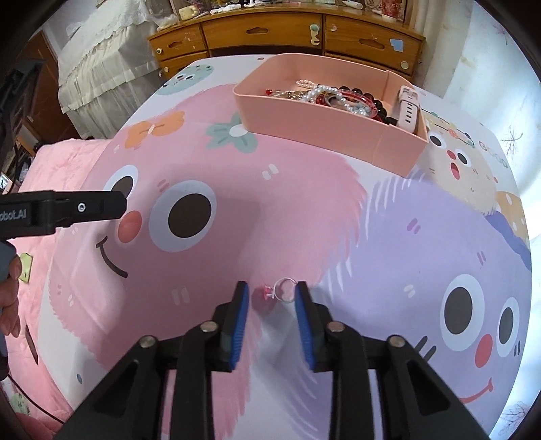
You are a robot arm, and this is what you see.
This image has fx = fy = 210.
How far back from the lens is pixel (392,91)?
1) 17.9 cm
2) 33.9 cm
1)
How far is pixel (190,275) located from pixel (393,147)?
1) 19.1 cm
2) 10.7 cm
1)
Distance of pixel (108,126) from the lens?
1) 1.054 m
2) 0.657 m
1)
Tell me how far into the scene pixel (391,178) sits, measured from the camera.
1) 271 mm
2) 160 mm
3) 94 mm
2)
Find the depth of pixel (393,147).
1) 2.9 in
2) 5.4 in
2)
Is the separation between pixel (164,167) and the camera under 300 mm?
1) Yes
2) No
1)
